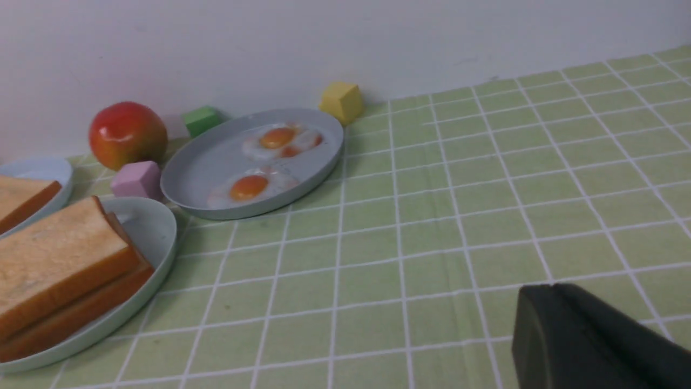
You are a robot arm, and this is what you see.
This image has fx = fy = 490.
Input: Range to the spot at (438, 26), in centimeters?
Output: 52.4 centimeters
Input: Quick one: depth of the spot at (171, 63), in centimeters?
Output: 55.4 centimeters
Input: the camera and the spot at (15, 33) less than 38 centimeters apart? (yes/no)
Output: no
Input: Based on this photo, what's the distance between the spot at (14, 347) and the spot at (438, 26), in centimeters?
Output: 47.2 centimeters
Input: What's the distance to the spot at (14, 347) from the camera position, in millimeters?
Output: 339 millimeters
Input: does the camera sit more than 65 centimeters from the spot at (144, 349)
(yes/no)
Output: no
